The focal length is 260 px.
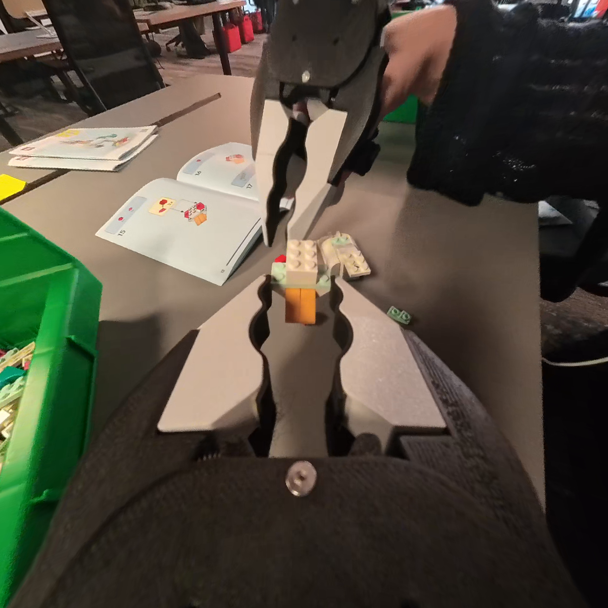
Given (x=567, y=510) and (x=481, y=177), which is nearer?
(x=567, y=510)

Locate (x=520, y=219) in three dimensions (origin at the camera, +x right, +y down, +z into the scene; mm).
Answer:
(222, -87, 262)

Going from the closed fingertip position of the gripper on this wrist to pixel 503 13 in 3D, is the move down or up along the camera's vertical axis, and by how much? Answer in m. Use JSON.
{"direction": "up", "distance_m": 0.182}

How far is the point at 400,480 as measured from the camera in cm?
5.0

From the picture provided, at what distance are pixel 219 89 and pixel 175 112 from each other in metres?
0.148

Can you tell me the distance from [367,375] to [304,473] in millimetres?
34

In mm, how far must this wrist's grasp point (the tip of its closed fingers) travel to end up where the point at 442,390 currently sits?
98

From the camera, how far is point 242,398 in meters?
0.069

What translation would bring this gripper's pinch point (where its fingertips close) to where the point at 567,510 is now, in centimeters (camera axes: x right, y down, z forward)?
(17.5, 15.2, 1.7)

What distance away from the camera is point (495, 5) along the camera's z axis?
16.9cm

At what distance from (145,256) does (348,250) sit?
197 mm

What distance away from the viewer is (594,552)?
0.152 metres

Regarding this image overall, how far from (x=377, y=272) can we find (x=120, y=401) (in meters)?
0.216

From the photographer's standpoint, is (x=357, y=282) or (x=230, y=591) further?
(x=357, y=282)

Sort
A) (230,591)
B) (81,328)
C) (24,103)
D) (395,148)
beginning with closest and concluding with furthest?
(230,591), (81,328), (395,148), (24,103)

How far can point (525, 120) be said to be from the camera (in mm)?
213

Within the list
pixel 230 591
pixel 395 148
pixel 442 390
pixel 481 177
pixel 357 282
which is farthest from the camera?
pixel 395 148

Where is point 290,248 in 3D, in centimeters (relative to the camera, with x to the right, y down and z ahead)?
(-0.7, -3.0, 13.8)

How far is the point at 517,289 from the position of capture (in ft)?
0.685

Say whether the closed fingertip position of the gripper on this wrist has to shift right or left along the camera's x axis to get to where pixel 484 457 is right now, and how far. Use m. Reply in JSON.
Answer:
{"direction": "right", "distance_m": 0.040}

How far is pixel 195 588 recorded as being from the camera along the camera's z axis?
0.038 m

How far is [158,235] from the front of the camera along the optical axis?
10.22 inches

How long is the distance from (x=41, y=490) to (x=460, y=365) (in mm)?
225

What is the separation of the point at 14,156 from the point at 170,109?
269mm

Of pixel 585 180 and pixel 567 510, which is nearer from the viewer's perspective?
pixel 567 510

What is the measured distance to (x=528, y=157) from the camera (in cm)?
23.1

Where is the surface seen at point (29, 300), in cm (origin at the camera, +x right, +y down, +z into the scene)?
(-18.9, -0.3, 17.5)
